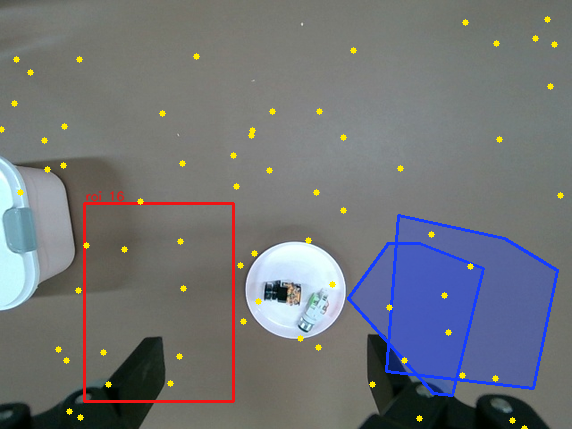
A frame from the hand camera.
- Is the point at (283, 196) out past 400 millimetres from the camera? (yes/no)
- Yes
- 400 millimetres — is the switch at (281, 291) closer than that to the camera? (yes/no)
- No
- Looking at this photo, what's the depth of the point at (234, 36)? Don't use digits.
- Six hundred eleven millimetres
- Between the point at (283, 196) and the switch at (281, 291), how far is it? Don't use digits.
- One hundred seventy-five millimetres
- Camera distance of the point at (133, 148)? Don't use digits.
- Six hundred thirty-nine millimetres
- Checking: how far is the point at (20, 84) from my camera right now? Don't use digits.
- Six hundred thirty-four millimetres
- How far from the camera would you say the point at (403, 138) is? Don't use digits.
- Six hundred twenty millimetres
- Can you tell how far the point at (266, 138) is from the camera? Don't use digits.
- Six hundred twenty-eight millimetres
